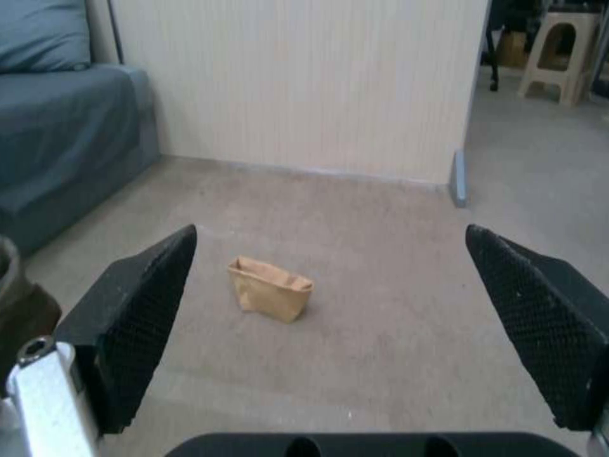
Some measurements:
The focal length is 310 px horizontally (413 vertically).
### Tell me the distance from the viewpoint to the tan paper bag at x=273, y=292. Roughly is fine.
66 centimeters

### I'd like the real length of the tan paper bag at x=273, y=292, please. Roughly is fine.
18 centimeters

